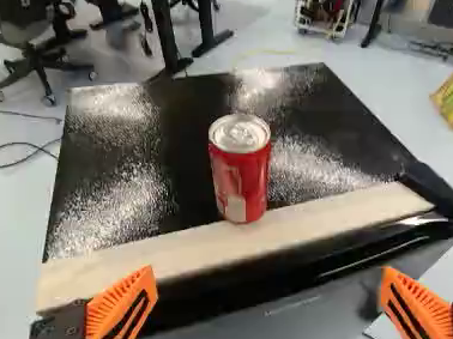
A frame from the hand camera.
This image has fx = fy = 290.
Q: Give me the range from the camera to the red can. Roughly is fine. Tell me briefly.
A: It's roughly 26 cm from the lens.
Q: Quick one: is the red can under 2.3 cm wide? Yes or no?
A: No.
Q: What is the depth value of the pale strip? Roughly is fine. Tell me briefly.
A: Around 33 cm.
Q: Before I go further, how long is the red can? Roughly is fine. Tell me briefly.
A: Approximately 11 cm.
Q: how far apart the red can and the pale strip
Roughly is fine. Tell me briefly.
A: roughly 12 cm
